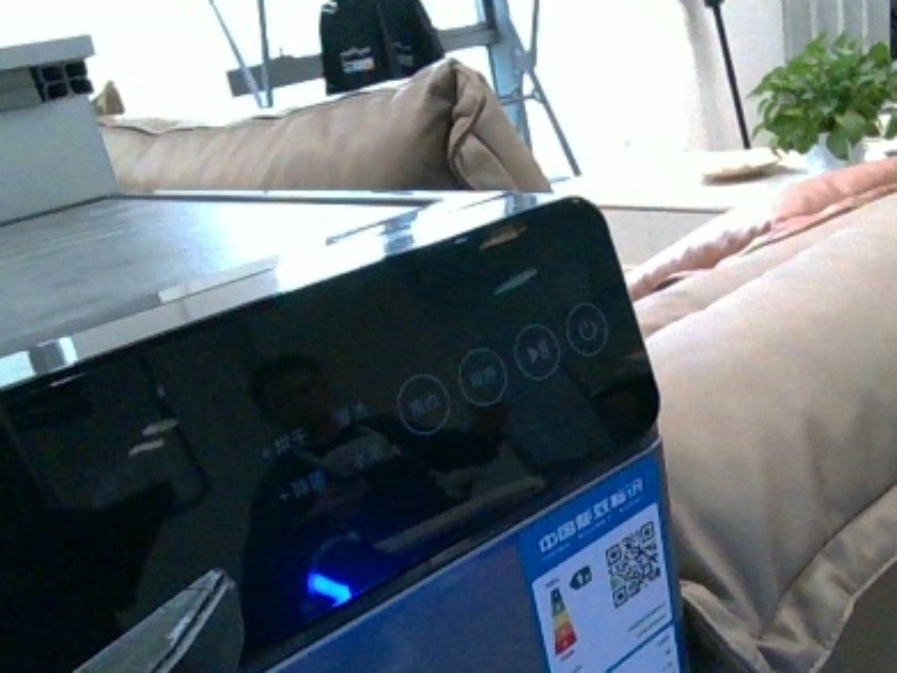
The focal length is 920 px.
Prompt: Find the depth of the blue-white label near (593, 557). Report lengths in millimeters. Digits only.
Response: 325

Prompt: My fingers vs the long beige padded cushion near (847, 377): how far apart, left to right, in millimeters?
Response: 172 right

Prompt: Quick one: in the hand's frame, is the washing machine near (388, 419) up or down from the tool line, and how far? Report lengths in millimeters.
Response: 58 down

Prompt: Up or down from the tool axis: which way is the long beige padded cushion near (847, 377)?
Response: down

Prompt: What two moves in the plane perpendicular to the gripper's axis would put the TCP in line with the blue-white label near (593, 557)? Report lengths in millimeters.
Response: 18 right, 131 down

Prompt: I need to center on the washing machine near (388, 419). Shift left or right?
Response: left

